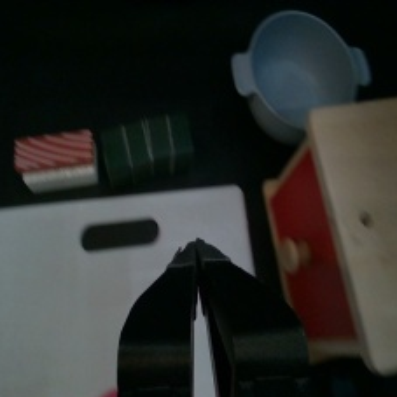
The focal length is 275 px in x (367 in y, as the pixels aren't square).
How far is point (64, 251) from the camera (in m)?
0.289
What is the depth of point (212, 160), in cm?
32.8
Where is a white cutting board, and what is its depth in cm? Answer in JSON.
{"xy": [64, 332], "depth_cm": 26.9}
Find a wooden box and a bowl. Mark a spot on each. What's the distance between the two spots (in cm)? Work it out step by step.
Wooden box: at (370, 193), depth ~ 19.5 cm
Bowl: at (303, 70), depth ~ 35.7 cm
Offset across the image ~ 13.7 cm
Depth offset = 35.7 - 19.5 = 16.2 cm
Distance = sqrt(offset across the image**2 + depth offset**2) = sqrt(13.7**2 + 16.2**2) = 21.2 cm
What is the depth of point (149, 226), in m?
0.302
